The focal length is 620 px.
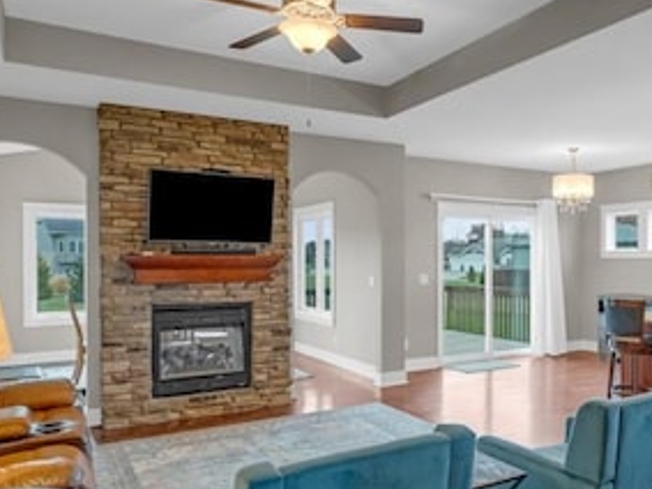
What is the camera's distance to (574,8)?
3.49m

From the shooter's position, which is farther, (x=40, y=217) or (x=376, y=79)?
(x=40, y=217)

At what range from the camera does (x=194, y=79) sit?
4.89 metres

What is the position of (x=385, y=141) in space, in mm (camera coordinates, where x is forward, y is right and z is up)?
(6617, 687, 1084)

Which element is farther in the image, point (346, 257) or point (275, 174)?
point (346, 257)

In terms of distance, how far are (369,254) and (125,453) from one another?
136 inches

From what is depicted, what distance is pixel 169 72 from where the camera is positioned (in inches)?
189

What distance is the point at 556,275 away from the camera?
8318mm

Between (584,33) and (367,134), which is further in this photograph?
(367,134)

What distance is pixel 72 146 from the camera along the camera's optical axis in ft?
17.8

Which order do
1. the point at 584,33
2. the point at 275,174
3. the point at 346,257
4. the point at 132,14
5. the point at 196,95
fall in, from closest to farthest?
1. the point at 584,33
2. the point at 132,14
3. the point at 196,95
4. the point at 275,174
5. the point at 346,257

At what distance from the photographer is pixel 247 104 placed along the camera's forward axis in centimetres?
525

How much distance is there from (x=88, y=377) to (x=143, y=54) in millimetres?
2656

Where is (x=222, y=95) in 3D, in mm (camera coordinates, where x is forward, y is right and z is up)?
(5010, -755, 1142)

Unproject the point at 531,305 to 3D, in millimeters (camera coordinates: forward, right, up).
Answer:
(8477, 2969, -877)

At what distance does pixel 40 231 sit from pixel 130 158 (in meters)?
3.72

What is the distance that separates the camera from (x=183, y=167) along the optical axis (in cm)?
563

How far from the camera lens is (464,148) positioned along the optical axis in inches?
277

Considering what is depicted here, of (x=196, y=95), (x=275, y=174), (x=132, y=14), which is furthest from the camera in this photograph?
(x=275, y=174)

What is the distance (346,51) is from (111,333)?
3.18 metres

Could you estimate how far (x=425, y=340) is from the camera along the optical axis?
7645 mm

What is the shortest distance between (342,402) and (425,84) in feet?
10.0

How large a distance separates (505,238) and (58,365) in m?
6.09
